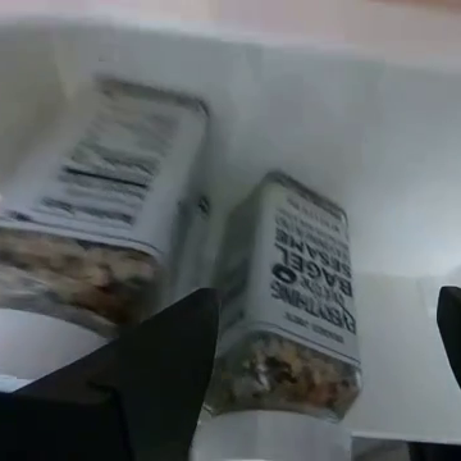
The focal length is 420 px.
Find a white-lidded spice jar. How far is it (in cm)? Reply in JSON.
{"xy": [65, 251], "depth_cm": 8.8}
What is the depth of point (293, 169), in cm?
17.3
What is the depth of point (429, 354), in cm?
19.7
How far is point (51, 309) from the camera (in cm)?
8.5
